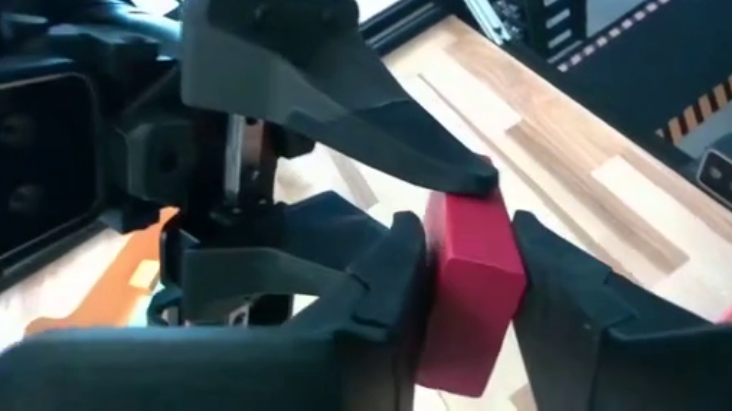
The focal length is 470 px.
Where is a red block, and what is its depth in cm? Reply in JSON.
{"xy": [469, 230], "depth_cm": 9.3}
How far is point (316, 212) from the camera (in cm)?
15.7
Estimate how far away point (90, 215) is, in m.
0.13
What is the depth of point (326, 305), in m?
0.06
